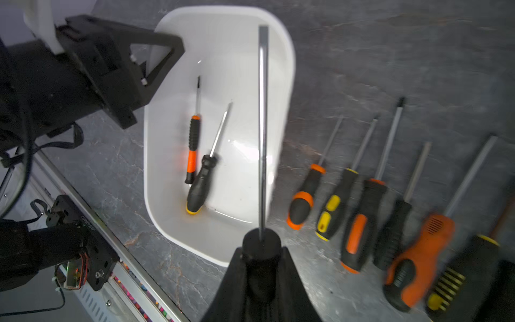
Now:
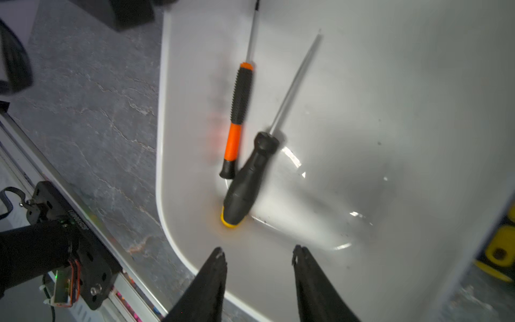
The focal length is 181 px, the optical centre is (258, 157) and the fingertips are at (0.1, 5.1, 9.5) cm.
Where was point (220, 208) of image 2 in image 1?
[185, 202]
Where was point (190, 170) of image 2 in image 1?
[166, 181]
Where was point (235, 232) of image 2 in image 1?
[196, 216]
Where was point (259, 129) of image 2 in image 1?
[204, 153]
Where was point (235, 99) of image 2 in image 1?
[190, 136]
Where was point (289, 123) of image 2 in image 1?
[221, 149]
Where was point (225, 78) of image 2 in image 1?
[184, 124]
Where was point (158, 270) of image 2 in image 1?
[146, 256]
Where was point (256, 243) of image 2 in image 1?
[207, 223]
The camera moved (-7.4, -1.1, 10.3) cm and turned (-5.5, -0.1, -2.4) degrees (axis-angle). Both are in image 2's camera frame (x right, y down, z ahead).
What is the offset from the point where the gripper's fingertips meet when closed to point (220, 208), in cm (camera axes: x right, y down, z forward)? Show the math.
Same point in image 1: (185, 202)
Lens distortion: small
Without the rotation = (185, 202) rotated by (5.5, 0.1, 2.4) degrees = (185, 181)
Shift in x = 185 - 220 = -35 px
Pixels from centre = 185 - 258 = -73 px
Depth = (focal length * move right - pixels from centre * move ahead) / shift = (181 * (-7.4) - (-73) * 10.3) / (-35) = (-1339.4 - (-751.9)) / (-35) = -587.5 / (-35) = 16.8 cm
Right of the camera: about -3.5 cm
Down from the camera: about 4.4 cm
From the fingertips = (right, down, depth) - fingertips = (-3.5, 4.4, 16.8) - (0.1, 5.1, 9.5) = (-3.6, -0.7, 7.3) cm
Between the fingers? no
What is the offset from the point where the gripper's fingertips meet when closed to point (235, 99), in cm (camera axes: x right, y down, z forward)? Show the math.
Same point in image 1: (190, 136)
Lens distortion: small
Without the rotation = (190, 136) rotated by (5.5, 0.1, 2.4) degrees = (191, 115)
Shift in x = 191 - 235 = -44 px
Pixels from centre = 191 - 258 = -67 px
Depth = (focal length * move right - pixels from centre * move ahead) / shift = (181 * (-7.4) - (-67) * 10.3) / (-44) = (-1339.4 - (-690.1)) / (-44) = -649.3 / (-44) = 14.8 cm
Right of the camera: about -1.9 cm
Down from the camera: about -4.4 cm
From the fingertips = (right, down, depth) - fingertips = (-1.9, -4.4, 14.8) - (0.1, 5.1, 9.5) = (-2.0, -9.5, 5.3) cm
Between the fingers? no
